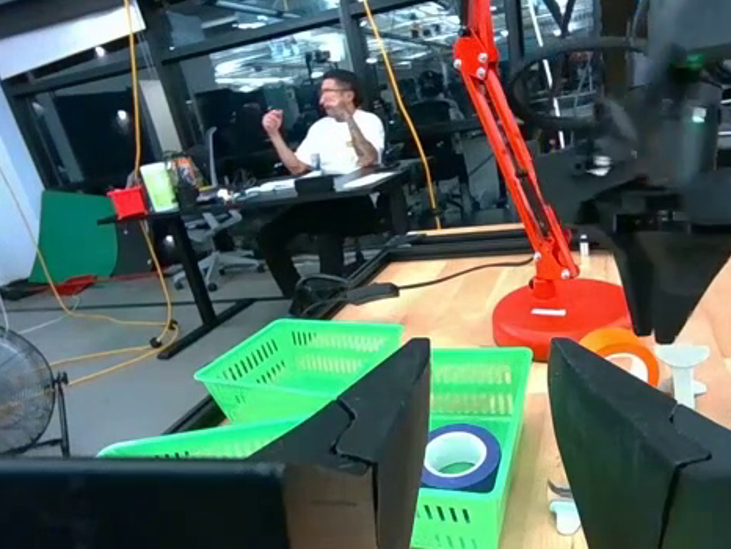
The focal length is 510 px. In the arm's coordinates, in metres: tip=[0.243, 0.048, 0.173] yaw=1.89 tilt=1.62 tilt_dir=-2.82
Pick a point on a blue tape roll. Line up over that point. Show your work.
Blue tape roll: at (461, 441)
Where the gripper would land: below the image
Offset right in the image: about -0.021 m
Offset up in the image: about 0.202 m
Image right, in the arm's axes = (cos(yaw), sin(yaw)) = (cos(1.89), sin(1.89)) = (-0.314, 0.949)
Image up, in the arm's axes = (-sin(yaw), cos(yaw)) = (-0.949, -0.314)
Move = offset right * image right + offset up * image up = -0.021 * (-0.314, 0.949) + 0.202 * (-0.949, -0.314) = (-0.185, -0.083) m
Target = tip + move = (0.243, 0.048) + (-0.185, -0.083) = (0.058, -0.035) m
Distance to move = sqrt((-0.185)^2 + (-0.083)^2) = 0.203 m
Lined up to begin with (within 0.02 m)? 0.203 >= 0.02, so no
